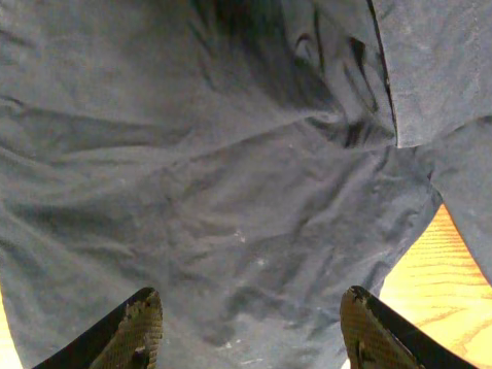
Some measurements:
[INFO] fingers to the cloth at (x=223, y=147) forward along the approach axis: 5 inches
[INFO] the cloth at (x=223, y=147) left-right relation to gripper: left
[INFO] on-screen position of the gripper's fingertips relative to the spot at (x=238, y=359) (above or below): above
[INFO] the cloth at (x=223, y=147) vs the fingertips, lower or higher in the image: higher
